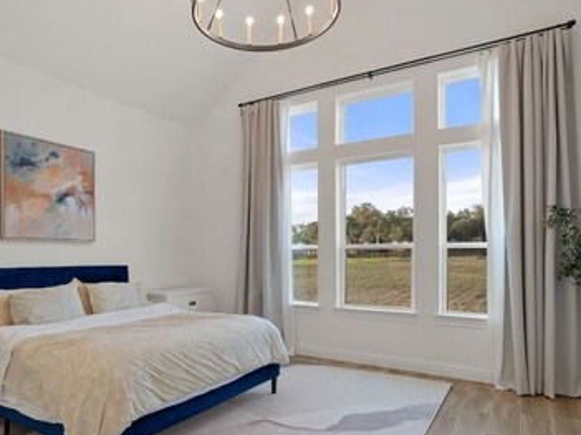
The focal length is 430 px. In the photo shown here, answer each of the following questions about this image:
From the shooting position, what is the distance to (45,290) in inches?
131

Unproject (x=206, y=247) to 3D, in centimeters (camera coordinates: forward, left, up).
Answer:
(573, 116, -42)

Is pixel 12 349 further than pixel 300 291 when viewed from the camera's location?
No

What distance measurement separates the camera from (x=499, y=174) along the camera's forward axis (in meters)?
4.12

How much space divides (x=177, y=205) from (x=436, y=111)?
322cm

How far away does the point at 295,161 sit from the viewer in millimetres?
5235

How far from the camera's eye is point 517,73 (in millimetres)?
4088

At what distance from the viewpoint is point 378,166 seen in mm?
4905

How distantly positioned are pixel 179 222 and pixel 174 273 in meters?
0.69

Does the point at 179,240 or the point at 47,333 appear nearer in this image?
the point at 47,333

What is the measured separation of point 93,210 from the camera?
443cm

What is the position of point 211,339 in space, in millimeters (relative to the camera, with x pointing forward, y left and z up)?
(2841, 549, -839)

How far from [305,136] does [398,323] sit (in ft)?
7.79

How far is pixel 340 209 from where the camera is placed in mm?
5003

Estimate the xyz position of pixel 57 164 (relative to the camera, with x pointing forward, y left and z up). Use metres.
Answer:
(4.07, 2.30, 0.51)

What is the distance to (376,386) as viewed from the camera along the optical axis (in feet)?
12.6

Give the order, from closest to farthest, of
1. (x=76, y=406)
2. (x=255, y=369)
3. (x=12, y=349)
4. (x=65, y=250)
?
(x=76, y=406), (x=12, y=349), (x=255, y=369), (x=65, y=250)

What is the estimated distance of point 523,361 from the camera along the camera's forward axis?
379cm

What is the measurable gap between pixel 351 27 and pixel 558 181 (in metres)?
2.56

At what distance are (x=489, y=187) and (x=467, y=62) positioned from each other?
1.22 metres

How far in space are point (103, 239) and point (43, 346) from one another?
2.27 metres

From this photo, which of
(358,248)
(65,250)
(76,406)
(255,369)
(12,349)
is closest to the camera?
(76,406)
